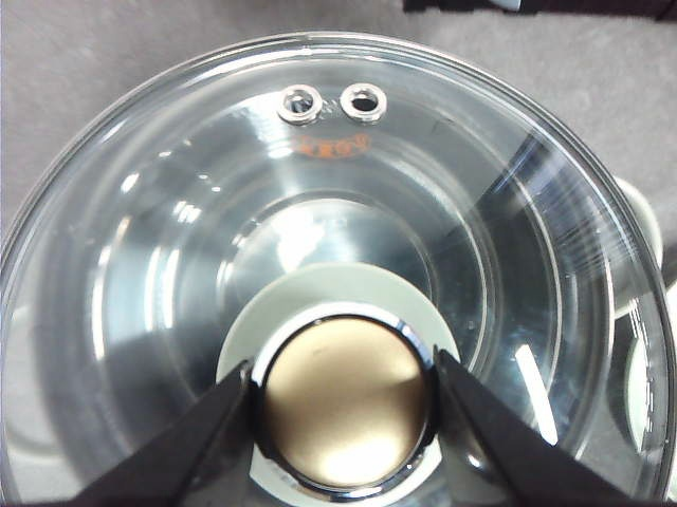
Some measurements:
3D dist the surface at (573, 310) to the surface at (47, 128)	349 millimeters
the surface at (148, 23) or the surface at (573, 310) farther away	the surface at (148, 23)
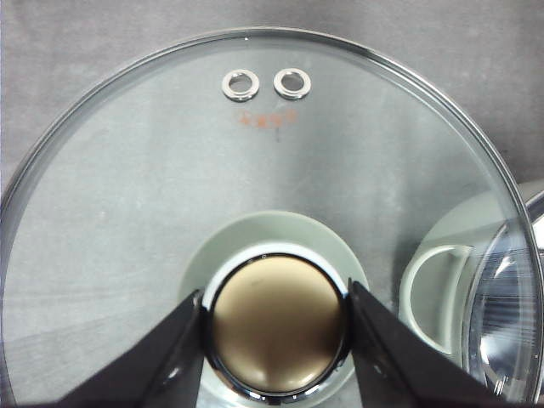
3D dist the surface at (269, 128) to the surface at (474, 263)	234 millimeters
the surface at (162, 358) or the surface at (56, 303) farther away	the surface at (56, 303)
